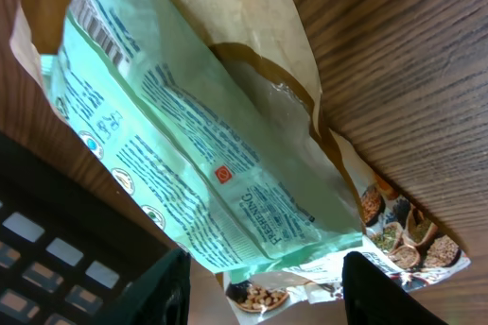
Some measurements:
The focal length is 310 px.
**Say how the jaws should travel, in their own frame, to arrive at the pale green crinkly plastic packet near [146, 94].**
3.8 centimeters left, 4.9 centimeters up, 1.9 centimeters forward

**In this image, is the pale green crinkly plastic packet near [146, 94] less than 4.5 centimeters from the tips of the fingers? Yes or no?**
No

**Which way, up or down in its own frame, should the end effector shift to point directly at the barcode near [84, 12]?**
Up

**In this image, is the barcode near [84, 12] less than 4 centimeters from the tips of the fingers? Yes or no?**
No

